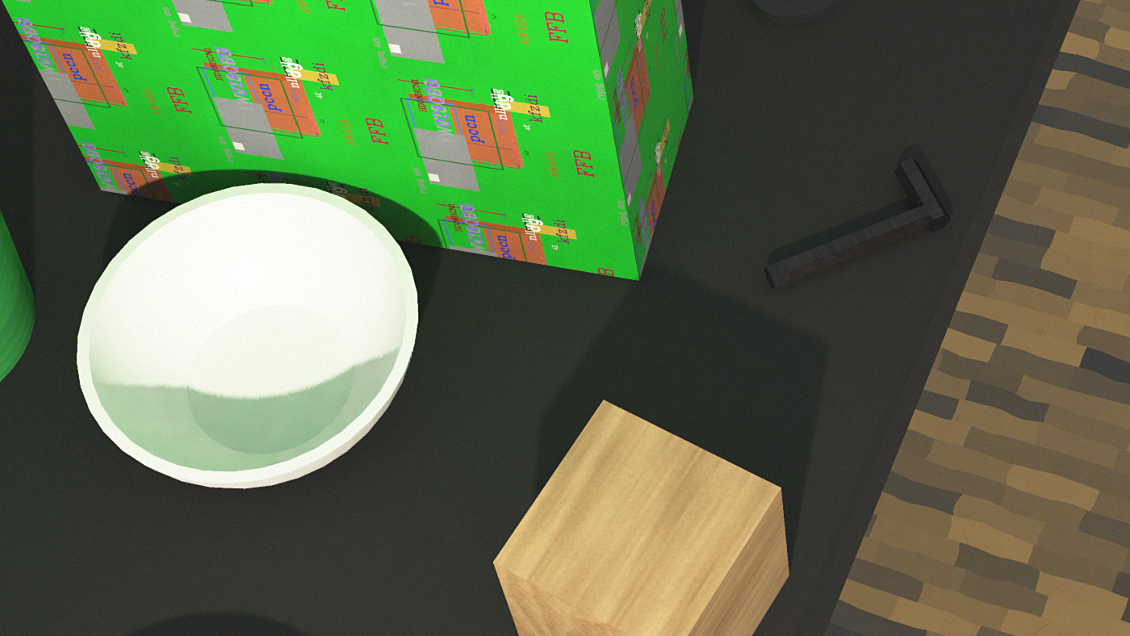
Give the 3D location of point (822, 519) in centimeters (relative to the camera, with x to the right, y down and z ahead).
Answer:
(6.1, 4.8, 55.2)

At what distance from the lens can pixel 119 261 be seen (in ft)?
1.902

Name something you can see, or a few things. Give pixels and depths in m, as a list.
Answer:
- bowl (249, 336): 0.594 m

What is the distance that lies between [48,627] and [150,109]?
0.431 ft

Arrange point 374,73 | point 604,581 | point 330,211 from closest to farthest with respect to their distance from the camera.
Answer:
point 604,581 → point 374,73 → point 330,211

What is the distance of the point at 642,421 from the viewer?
0.519 meters

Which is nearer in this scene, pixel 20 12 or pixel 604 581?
pixel 604 581

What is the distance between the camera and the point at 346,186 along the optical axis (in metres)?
0.590

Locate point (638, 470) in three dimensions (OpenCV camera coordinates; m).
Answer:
(0.016, 0.034, 0.513)

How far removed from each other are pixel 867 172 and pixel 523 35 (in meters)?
0.128

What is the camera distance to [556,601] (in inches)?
19.80

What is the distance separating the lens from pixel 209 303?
1.956 ft

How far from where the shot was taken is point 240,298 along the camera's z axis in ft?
1.961

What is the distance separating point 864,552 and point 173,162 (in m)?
0.793

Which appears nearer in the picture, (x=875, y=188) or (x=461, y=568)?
(x=461, y=568)

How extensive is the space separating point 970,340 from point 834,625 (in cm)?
20.2

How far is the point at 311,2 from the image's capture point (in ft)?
1.716

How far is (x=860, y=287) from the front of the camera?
584mm
